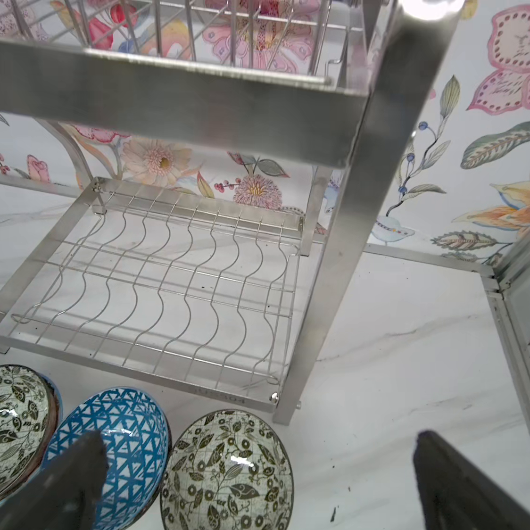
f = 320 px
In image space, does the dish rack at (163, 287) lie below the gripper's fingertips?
no
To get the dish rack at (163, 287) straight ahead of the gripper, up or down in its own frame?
down
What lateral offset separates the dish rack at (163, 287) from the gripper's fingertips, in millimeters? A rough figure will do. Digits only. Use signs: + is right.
-139
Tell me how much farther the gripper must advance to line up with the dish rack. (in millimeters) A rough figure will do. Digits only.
363
